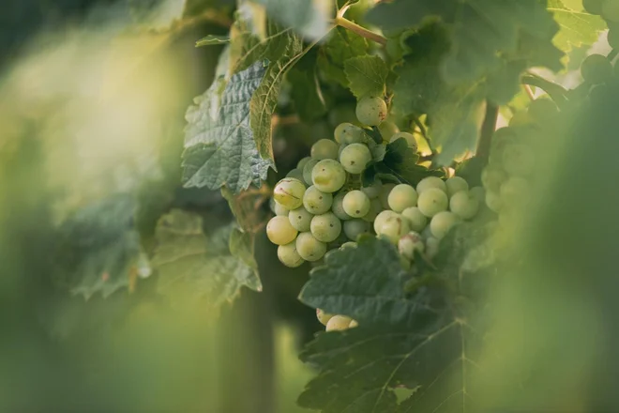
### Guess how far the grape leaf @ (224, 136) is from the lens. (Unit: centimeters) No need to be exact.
45

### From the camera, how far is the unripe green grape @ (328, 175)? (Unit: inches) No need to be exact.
16

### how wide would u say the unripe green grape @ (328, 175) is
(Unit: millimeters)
14

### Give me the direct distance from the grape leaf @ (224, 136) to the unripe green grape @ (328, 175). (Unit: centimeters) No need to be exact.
6

